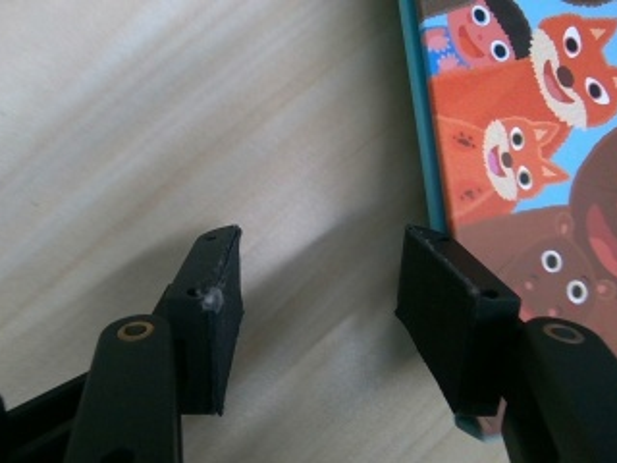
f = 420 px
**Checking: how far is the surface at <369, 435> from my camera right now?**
128 mm

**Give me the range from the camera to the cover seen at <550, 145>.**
115 mm

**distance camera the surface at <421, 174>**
137 mm

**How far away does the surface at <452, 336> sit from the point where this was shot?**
79 mm

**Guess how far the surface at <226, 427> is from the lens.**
116 mm

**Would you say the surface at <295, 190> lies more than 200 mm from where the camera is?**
no

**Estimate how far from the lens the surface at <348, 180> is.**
130 mm

